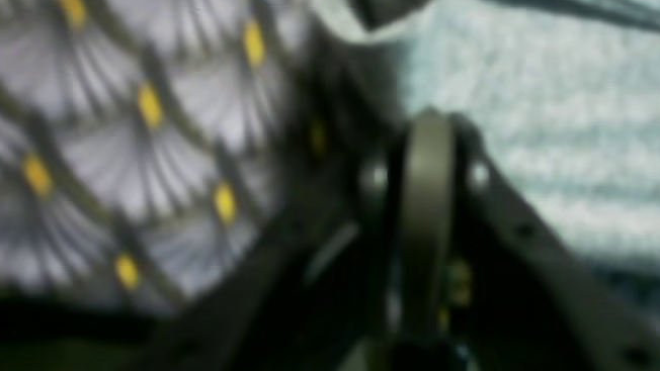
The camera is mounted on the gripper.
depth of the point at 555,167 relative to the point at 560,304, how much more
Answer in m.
0.076
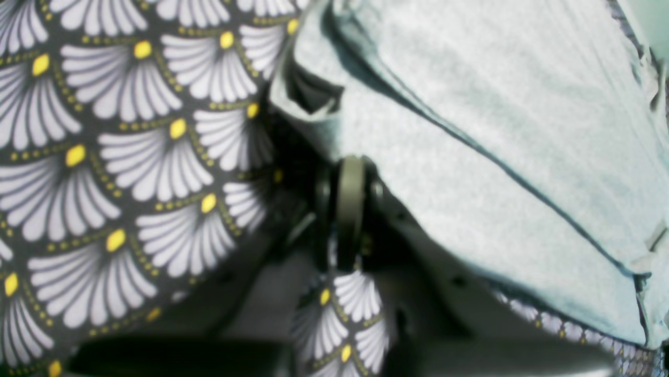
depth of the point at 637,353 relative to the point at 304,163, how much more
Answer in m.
0.174
